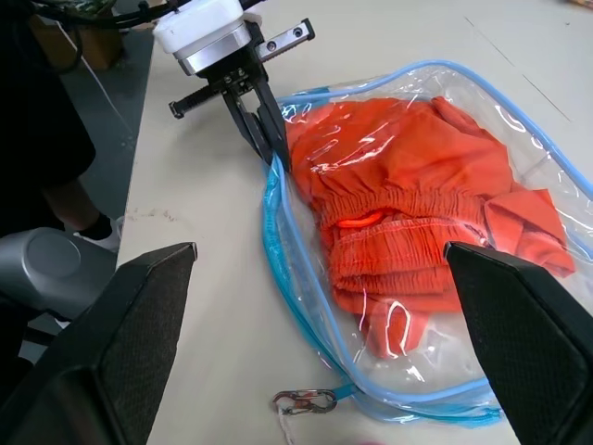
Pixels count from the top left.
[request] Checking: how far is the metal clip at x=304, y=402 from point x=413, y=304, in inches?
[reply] ~3.2in
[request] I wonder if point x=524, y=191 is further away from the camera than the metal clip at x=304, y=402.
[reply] yes
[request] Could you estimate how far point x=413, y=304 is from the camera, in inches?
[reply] ~8.1in
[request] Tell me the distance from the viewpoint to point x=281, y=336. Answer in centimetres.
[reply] ~22.0cm
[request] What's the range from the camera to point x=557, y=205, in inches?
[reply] ~10.5in
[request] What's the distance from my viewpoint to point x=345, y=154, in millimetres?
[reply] ~266mm
